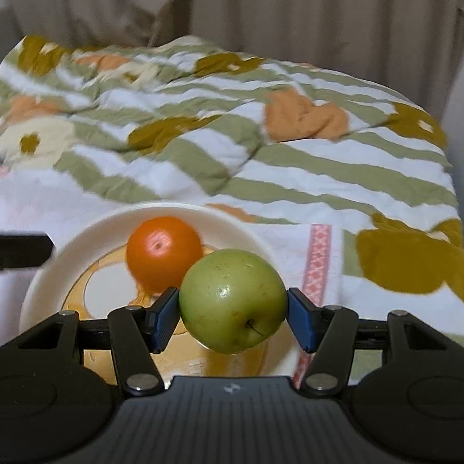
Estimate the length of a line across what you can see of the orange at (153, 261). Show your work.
Actual span ≈ 5.6 cm
Edges: (137, 284), (184, 221)
Span in pixels = √((184 - 137)² + (284 - 221)²) = 79 px
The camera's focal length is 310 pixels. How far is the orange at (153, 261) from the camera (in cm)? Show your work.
Depth = focal length × actual span / span in pixels = 310 × 5.6 / 79 = 22.0 cm
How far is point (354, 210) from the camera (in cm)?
48.1
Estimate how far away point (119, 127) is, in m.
0.703
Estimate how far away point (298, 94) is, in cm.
75.4
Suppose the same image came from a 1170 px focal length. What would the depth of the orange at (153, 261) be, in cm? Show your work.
Depth = focal length × actual span / span in pixels = 1170 × 5.6 / 79 = 82.9 cm
